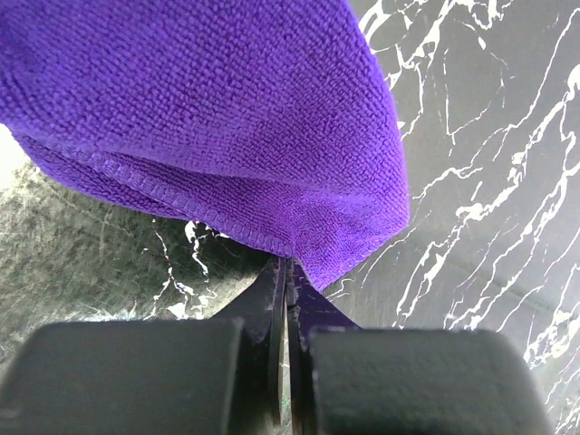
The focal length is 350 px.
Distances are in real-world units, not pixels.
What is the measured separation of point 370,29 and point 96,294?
0.476 ft

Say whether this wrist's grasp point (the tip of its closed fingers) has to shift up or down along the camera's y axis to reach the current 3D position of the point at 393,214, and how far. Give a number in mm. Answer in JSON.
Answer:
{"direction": "up", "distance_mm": 22}

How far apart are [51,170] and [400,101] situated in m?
0.136

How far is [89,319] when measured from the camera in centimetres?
12.7

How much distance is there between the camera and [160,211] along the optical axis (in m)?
0.122

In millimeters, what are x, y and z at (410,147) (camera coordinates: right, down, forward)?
(56, -35, 165)

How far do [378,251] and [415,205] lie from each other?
3.0cm

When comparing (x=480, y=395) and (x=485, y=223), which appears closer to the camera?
(x=480, y=395)

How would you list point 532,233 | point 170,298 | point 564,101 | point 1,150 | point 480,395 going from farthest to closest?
point 532,233, point 564,101, point 170,298, point 1,150, point 480,395

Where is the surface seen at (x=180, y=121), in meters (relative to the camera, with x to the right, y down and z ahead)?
(-0.032, -0.028, 0.100)

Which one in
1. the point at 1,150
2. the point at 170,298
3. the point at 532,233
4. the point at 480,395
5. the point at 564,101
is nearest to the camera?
the point at 480,395

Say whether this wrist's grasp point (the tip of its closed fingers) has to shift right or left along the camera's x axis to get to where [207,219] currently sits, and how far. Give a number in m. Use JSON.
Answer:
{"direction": "left", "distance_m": 0.028}

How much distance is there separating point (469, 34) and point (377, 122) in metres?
0.092

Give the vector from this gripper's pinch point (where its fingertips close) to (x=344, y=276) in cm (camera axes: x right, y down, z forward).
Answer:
(2.8, 0.8, 2.2)

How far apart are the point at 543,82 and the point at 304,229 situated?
163mm

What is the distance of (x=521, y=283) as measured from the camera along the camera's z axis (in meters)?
0.242

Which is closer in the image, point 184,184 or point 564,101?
point 184,184

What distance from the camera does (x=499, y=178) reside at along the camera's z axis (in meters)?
0.200

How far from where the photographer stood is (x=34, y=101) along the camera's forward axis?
8.9cm

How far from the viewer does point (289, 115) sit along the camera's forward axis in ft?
0.354

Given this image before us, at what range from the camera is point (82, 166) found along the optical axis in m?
0.107

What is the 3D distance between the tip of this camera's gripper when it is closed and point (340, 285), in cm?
3.7

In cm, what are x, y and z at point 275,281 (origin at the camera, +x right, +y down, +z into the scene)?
(-0.5, 1.9, 11.1)

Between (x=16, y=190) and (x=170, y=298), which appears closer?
(x=16, y=190)

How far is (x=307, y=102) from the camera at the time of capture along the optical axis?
10.6cm

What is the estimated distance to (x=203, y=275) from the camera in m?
0.141

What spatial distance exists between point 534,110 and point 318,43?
0.531 ft
